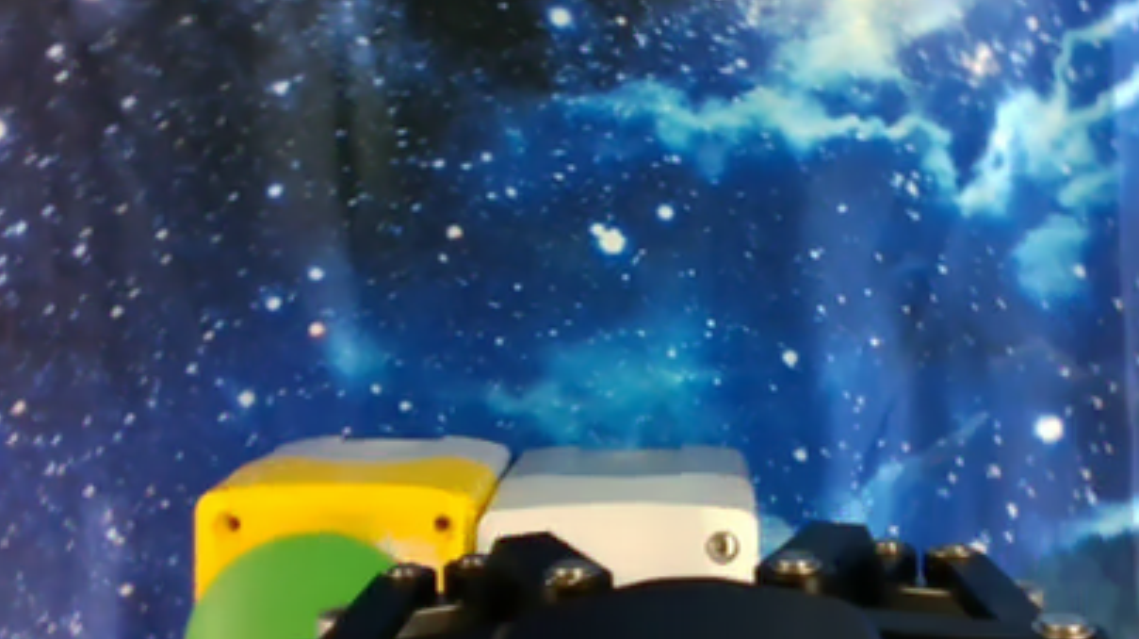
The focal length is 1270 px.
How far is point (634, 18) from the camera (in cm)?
38.2
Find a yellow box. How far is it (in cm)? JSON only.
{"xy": [382, 490], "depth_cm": 31.8}
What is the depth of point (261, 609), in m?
0.298
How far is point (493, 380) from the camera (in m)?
0.383
